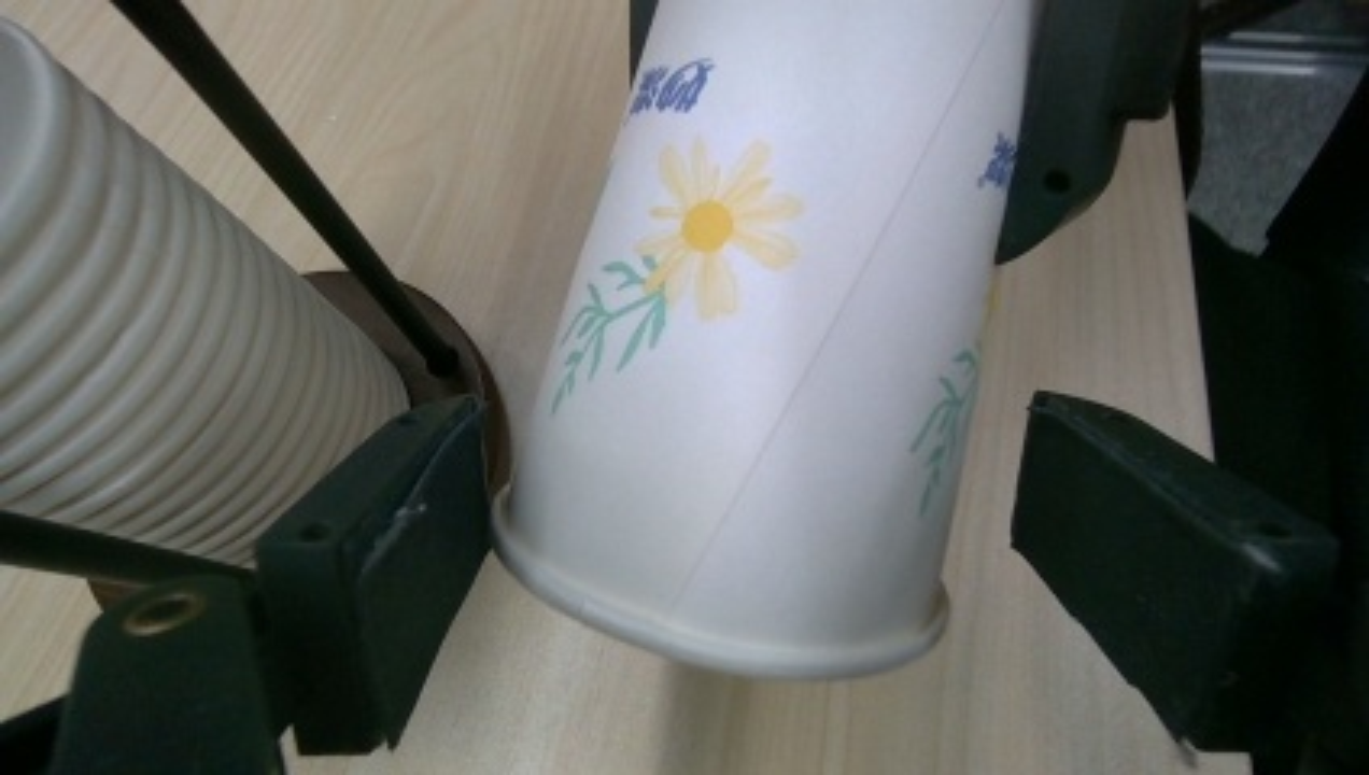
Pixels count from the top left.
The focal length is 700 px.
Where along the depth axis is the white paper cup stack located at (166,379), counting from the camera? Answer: 107 millimetres.
